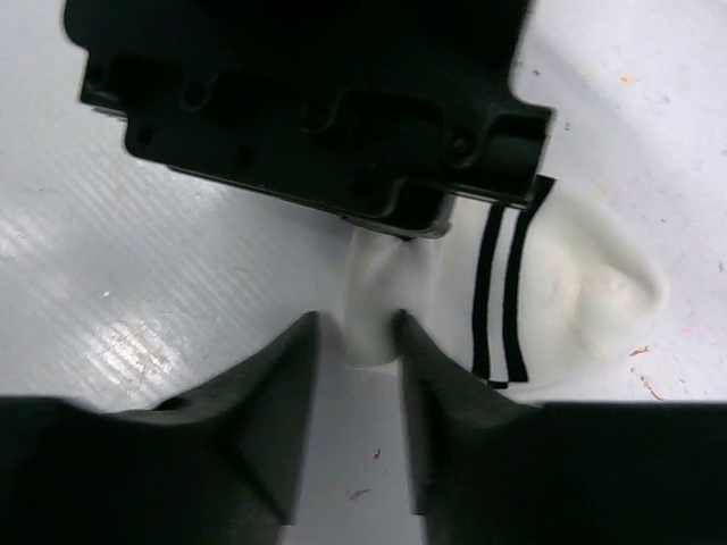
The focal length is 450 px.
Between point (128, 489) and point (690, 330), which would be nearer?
point (128, 489)

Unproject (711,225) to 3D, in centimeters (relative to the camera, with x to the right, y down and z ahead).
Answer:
(15.0, -2.0, 19.5)

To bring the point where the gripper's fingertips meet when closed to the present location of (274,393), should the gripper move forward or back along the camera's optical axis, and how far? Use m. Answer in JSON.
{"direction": "back", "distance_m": 0.062}

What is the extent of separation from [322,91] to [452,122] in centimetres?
1.8

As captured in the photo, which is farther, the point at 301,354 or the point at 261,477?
the point at 301,354

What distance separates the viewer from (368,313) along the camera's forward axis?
0.15 meters

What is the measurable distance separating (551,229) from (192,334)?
0.465 ft

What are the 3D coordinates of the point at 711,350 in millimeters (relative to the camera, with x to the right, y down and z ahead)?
(144, 34, 188)

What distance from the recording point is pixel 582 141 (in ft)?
0.62

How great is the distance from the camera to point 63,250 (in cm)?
14.6

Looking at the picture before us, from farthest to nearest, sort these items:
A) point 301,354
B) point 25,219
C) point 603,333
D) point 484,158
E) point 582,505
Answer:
point 603,333
point 25,219
point 301,354
point 484,158
point 582,505

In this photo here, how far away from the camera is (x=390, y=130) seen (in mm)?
62

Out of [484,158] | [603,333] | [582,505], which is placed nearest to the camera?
[582,505]

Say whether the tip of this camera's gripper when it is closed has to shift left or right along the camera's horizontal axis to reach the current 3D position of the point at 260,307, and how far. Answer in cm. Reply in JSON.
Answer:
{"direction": "left", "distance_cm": 3.4}

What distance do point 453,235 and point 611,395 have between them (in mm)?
90

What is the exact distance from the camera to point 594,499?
3.0 cm

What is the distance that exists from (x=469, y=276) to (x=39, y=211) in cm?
15.1

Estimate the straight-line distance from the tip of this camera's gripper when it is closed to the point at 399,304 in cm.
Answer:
1.8

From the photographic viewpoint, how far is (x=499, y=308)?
172 millimetres

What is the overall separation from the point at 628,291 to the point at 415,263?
0.10 m

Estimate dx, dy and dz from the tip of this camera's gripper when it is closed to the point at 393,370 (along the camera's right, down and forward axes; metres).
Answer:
(0.013, 0.018, 0.012)

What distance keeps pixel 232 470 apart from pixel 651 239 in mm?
193

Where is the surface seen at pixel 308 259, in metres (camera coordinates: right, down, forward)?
(-0.023, -0.004, 0.161)

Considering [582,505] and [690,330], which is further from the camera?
[690,330]

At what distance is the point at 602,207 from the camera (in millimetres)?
186

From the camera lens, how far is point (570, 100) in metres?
0.19

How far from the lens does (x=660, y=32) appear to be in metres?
0.20
